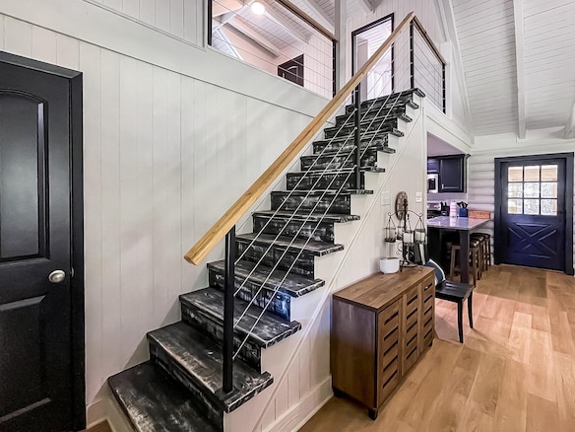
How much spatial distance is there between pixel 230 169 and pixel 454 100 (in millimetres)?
4065

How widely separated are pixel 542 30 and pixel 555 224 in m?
3.29

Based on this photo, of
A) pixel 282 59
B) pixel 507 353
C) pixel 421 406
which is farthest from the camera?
pixel 282 59

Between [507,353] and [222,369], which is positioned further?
[507,353]

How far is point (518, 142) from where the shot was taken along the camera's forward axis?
549 centimetres

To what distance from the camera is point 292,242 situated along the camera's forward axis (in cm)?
218

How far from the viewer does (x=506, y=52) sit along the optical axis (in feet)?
13.5

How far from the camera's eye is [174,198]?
2190 mm

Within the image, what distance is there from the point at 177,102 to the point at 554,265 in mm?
6587

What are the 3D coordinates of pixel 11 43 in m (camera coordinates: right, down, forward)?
(-1.41, -0.88, 1.59)

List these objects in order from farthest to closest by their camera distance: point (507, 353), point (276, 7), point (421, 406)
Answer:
1. point (276, 7)
2. point (507, 353)
3. point (421, 406)

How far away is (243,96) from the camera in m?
2.59

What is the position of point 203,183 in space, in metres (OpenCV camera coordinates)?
(-0.65, -0.25, 2.35)

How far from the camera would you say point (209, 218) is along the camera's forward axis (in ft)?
7.85

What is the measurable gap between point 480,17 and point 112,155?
4765mm

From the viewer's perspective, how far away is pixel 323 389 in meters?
1.99

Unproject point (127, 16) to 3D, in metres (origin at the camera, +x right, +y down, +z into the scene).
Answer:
(-1.01, -1.27, 1.95)

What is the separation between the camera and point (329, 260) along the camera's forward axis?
1970 mm

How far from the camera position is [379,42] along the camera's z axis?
233 inches

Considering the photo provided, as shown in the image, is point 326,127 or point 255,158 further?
point 326,127

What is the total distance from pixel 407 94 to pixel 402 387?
9.21ft

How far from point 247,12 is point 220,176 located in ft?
14.8

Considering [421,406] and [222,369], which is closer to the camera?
[222,369]
